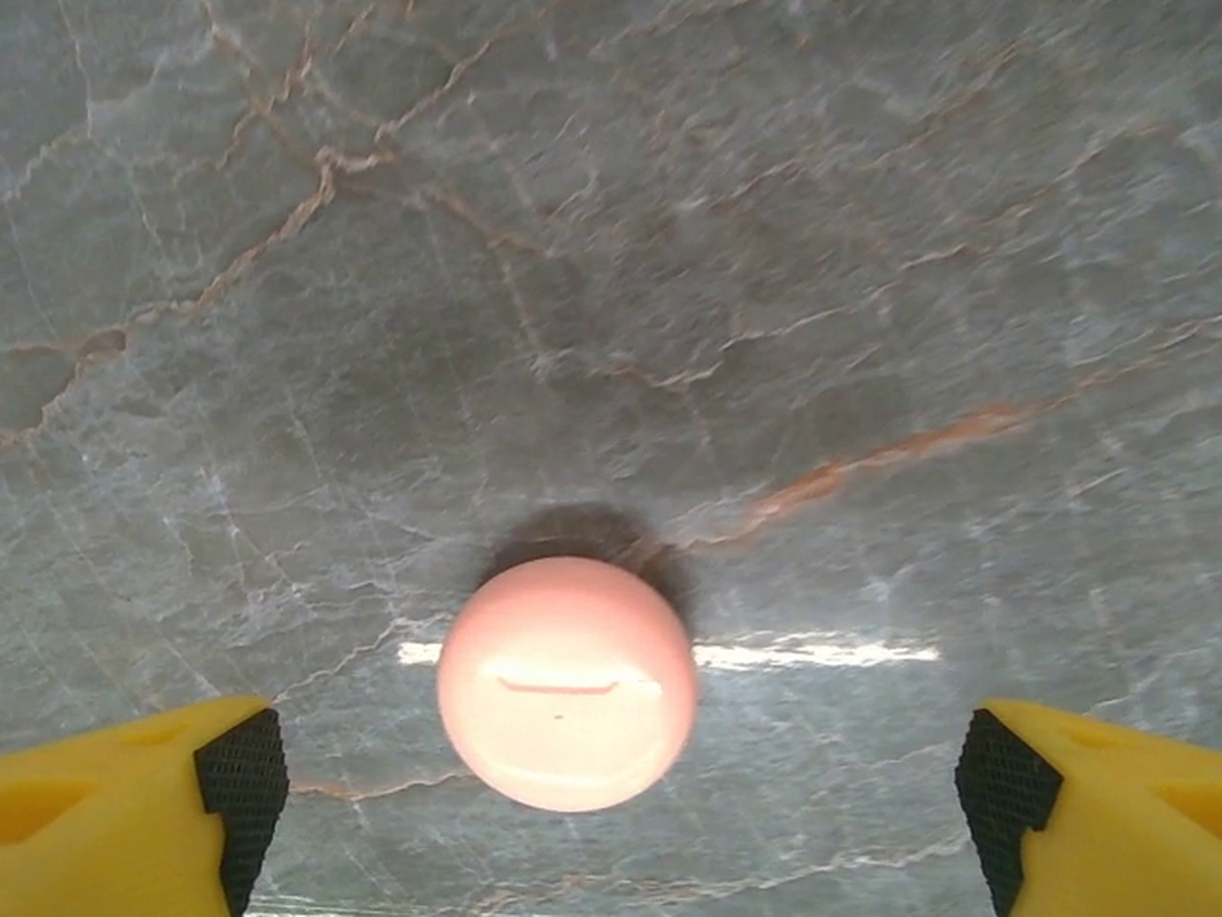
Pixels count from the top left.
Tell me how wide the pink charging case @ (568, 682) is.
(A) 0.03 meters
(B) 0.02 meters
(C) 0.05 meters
(C) 0.05 meters
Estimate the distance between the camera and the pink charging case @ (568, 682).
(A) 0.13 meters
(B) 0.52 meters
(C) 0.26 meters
(A) 0.13 meters
